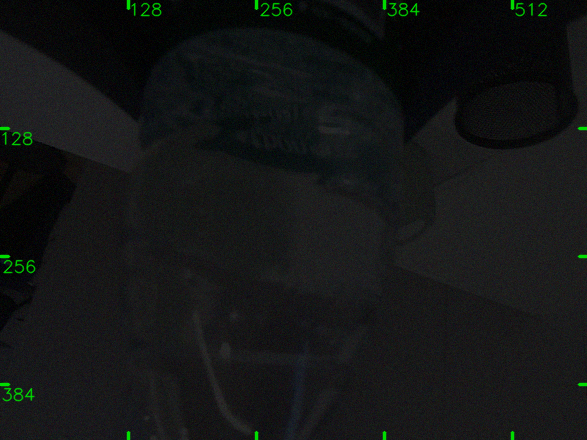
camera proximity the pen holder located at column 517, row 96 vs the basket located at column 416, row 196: The pen holder.
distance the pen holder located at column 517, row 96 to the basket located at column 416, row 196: 0.165 meters.
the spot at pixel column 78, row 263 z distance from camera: 1.553 meters.
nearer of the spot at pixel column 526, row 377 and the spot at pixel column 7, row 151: The spot at pixel column 526, row 377.
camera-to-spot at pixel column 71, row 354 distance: 1.442 meters.
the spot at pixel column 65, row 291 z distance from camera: 1.512 meters.
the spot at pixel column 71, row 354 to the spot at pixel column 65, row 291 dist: 0.212 meters.
